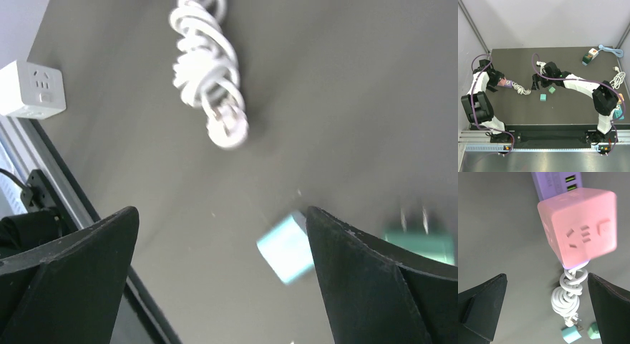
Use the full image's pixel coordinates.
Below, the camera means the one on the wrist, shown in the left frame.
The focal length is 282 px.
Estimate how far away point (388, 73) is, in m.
0.207
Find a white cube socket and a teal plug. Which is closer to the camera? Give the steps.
White cube socket: pixel (28, 89), depth ≈ 36.0 cm
Teal plug: pixel (285, 247), depth ≈ 22.7 cm
Compare the depths: 22.7 < 36.0
Answer: teal plug
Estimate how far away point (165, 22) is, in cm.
30.5
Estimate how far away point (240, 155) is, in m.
0.271
